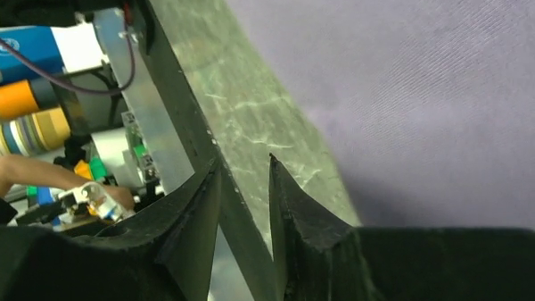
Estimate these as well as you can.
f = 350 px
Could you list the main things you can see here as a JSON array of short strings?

["purple-grey cloth", "greenish marbled surface", "dark gripper fingers", "metal edge or rail", "blue and white cylindrical item", "orange item", "yellow striped item", "thin purple cable", "part of a person's arm"]

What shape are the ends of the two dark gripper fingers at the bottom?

Tapered to points

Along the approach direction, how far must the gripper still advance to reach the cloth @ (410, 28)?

17 millimeters or so.

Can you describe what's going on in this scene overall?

A dark two-fingered gripper is held over a greenish, marbled surface with a purple-grey cloth lying on the right. Beyond the surface's edge on the left is a blurry clutter of colourful items, including blue, orange and yellow ones, along with a thin cable and part of someone's arm.

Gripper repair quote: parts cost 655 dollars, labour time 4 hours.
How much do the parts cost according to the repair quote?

655 dollars

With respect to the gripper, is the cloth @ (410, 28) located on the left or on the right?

It's right for the cloth @ (410, 28).

